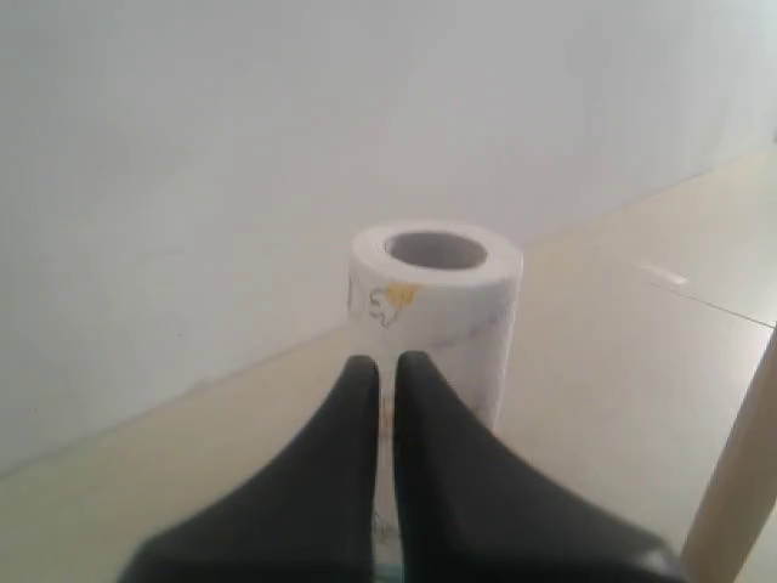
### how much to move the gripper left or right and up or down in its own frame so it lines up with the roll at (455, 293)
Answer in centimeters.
It's 2.7 centimeters to the right and 2.4 centimeters down in the gripper's frame.

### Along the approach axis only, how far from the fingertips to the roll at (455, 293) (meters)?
Looks like 0.123 meters.

